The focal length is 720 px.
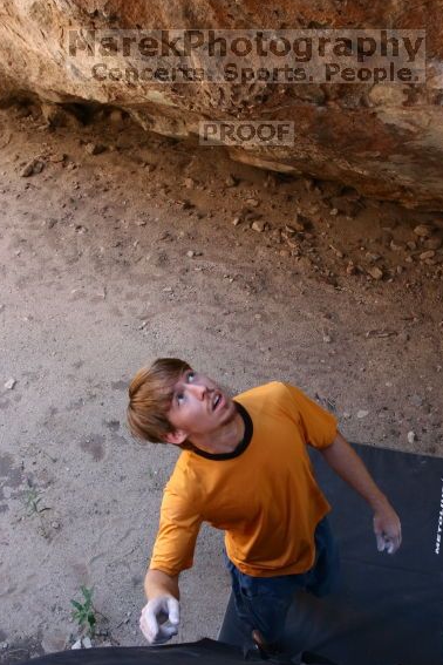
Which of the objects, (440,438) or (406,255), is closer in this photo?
(440,438)

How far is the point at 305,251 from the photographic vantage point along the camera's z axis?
13.9 feet

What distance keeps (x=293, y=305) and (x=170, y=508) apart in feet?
7.39

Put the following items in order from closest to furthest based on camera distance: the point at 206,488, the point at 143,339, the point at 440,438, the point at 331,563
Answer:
the point at 206,488
the point at 331,563
the point at 440,438
the point at 143,339

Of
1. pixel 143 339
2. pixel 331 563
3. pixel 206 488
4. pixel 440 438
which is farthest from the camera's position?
pixel 143 339

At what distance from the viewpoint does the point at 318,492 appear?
2115mm

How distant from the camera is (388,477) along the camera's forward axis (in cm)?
307

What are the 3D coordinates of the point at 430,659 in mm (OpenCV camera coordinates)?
(734, 1148, 2467)

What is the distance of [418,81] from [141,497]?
2.04m

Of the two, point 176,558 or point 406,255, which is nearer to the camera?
point 176,558

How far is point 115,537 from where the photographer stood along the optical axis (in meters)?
3.05

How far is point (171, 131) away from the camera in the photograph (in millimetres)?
4195

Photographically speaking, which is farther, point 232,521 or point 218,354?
point 218,354

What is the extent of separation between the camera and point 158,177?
4.87 meters

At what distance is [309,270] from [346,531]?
169 centimetres

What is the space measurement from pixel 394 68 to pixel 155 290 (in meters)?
1.97

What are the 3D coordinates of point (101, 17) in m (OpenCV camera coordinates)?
(-0.46, -1.22, 2.89)

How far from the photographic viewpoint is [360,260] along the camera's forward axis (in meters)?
4.13

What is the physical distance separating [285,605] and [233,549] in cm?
35

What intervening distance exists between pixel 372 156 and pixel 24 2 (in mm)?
1696

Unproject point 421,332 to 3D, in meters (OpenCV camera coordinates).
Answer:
(1.04, 0.00, 3.74)

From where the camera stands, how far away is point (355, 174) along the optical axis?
12.9 ft

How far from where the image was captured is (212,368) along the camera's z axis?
3698mm
